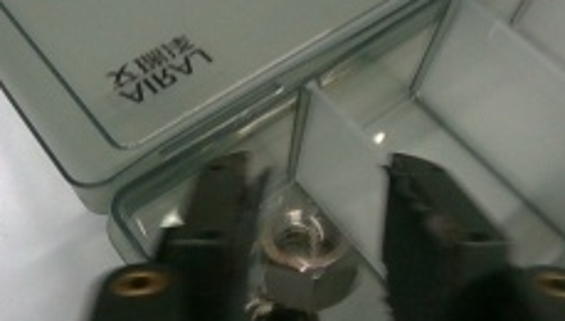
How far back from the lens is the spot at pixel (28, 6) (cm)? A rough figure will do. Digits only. 17
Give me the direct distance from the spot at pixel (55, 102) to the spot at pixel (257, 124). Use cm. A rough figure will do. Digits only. 6
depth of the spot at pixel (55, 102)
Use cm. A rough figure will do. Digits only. 14
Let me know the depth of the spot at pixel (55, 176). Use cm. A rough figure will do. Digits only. 14
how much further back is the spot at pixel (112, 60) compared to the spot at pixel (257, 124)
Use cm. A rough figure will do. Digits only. 3
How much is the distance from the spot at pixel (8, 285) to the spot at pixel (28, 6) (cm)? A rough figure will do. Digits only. 9
